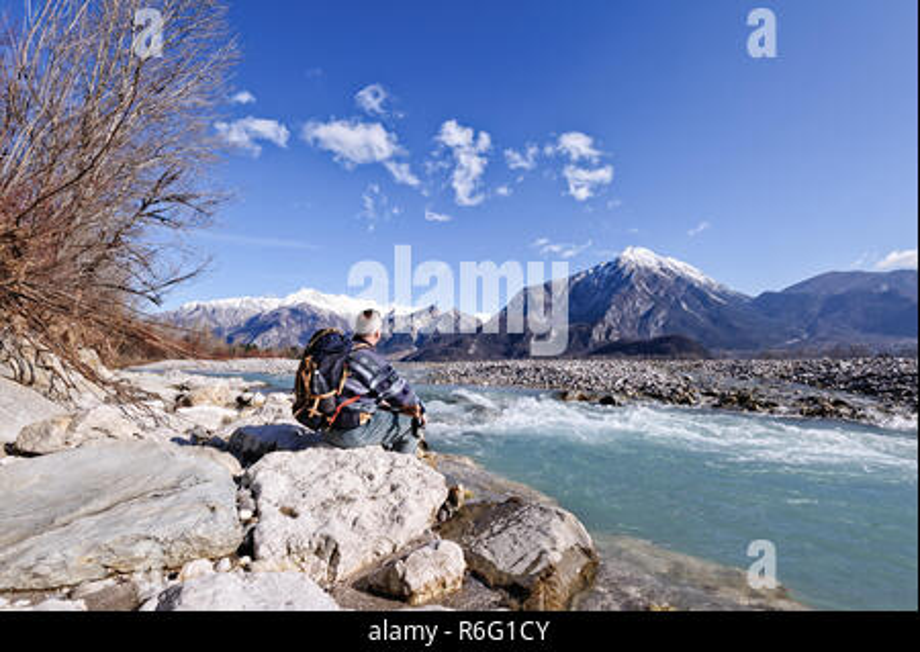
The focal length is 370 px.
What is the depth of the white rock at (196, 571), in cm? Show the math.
Endpoints: (178, 573), (215, 564)
Physical size ≈ 23.8 cm
Size in the image = √((215 − 178)² + (573 − 564)²) = 38 px
Distance = focal length × physical size ÷ size in the image = 370 × 23.8 ÷ 38 = 231.7 cm
